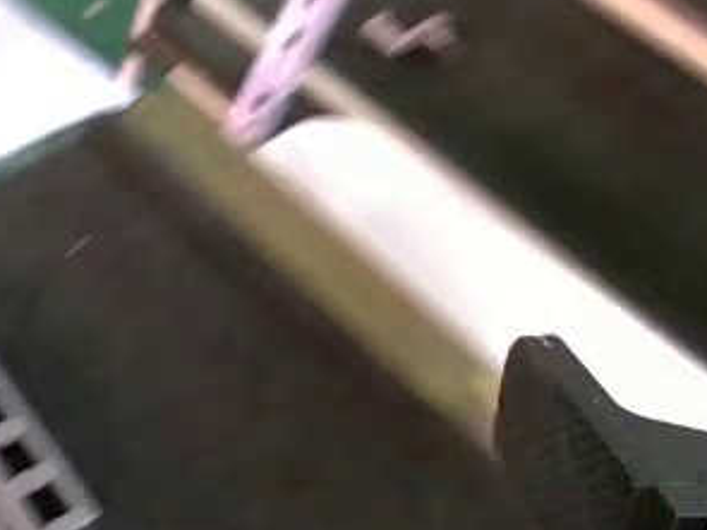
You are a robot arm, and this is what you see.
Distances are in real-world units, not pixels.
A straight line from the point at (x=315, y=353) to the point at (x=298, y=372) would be 1.5 centimeters long.
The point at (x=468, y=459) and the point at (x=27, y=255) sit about 22.2 centimeters from each other.
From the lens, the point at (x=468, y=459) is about 48.9 centimeters away.
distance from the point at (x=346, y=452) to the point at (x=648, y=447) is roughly 33.8 centimeters
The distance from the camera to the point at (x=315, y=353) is 49.5 centimeters.
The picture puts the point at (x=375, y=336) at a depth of 51.3 centimeters.
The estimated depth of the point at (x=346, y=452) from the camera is 46.8 centimeters.
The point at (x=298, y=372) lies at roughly 48.5 centimeters from the camera.
